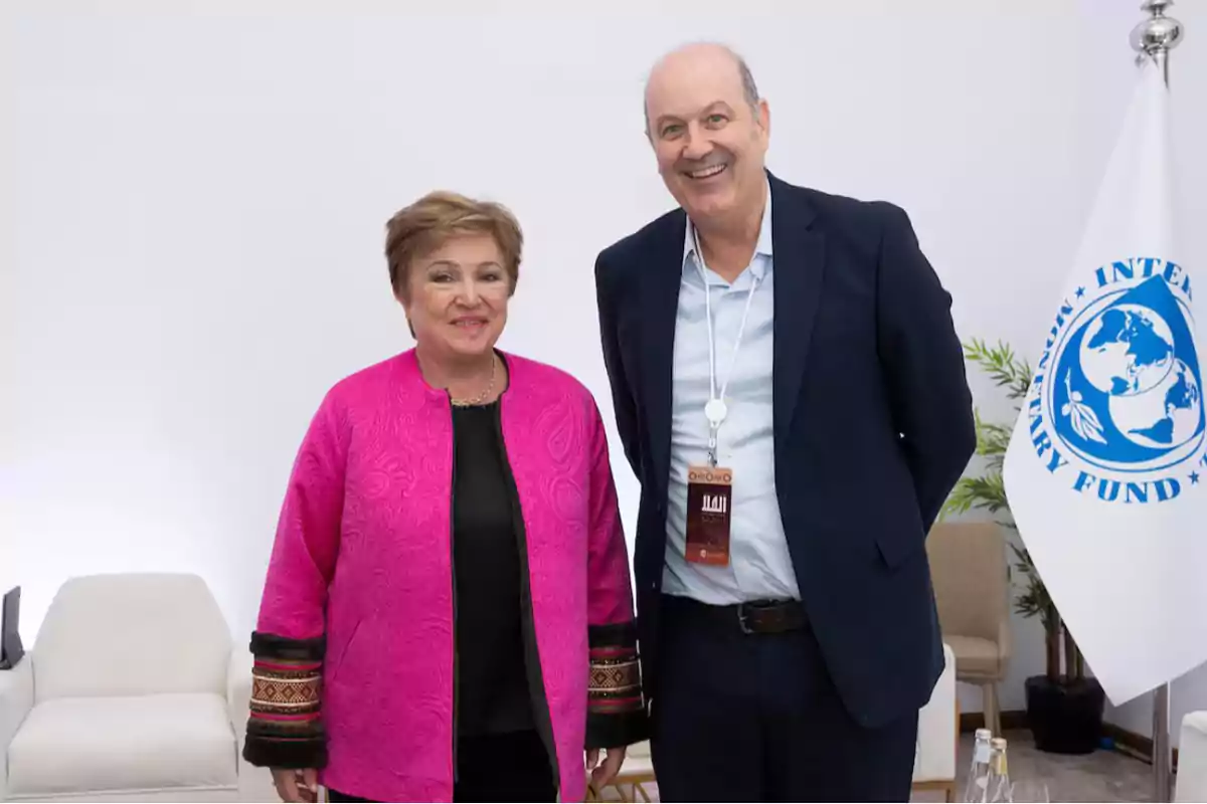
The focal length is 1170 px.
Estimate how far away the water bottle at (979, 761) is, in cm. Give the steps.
Opposite edges: (989, 729), (975, 802)
Actual span ≈ 13.8 cm
Span in the image = √((989 - 975)² + (802 - 729)²) = 74 px
Distance from the camera = focal length × actual span / span in the image = 1170 × 13.8 / 74 = 218.2 cm
